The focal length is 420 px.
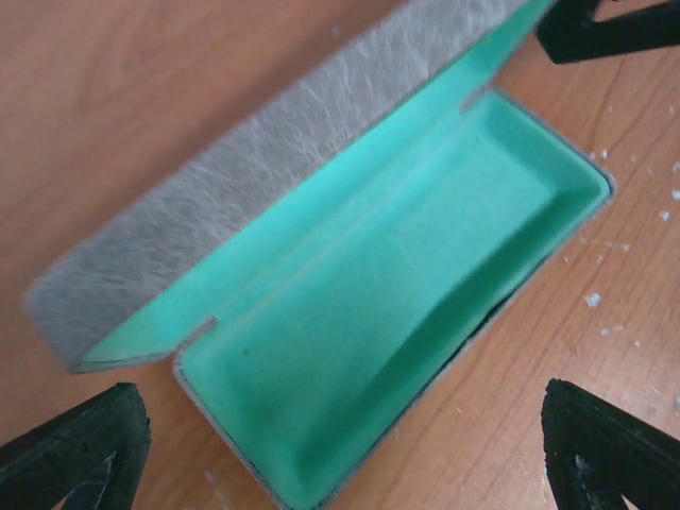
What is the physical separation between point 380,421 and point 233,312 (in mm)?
64

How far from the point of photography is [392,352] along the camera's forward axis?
150 mm

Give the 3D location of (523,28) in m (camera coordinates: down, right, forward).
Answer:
(-0.071, 0.058, 0.128)

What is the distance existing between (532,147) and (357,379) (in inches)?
4.63

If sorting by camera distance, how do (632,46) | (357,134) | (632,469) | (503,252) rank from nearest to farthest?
(632,469) → (357,134) → (632,46) → (503,252)

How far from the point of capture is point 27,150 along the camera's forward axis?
0.553ft

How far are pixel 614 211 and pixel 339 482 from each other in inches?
5.98

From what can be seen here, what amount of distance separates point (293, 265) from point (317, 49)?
0.342 feet

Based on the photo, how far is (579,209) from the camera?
164mm

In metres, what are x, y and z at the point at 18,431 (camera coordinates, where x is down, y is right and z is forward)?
(0.059, -0.107, 0.138)

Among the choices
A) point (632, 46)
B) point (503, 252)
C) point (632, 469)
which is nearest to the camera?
point (632, 469)

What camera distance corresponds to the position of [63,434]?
6.8cm

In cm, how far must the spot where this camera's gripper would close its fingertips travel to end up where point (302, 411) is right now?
5.3

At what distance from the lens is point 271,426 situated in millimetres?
141

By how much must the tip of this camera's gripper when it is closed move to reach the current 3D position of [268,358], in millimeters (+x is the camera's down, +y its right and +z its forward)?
(2, -26, 53)

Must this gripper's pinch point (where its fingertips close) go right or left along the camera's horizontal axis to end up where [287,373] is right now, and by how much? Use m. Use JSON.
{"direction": "left", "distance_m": 0.019}

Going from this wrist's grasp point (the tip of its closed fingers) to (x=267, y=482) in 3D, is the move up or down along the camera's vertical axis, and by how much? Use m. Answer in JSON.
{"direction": "down", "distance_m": 0.038}

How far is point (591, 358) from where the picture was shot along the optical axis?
153 mm

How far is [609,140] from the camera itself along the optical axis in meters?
0.181

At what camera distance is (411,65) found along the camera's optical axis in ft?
0.293

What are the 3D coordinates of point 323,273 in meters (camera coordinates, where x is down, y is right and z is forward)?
(0.007, -0.005, 0.158)

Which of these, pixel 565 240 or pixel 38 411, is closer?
pixel 38 411

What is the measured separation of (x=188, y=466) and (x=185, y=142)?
123 millimetres

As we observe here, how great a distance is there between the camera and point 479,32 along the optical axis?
94mm

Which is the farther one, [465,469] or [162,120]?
[162,120]

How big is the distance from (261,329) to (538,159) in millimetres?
131

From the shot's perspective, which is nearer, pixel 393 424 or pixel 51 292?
pixel 51 292
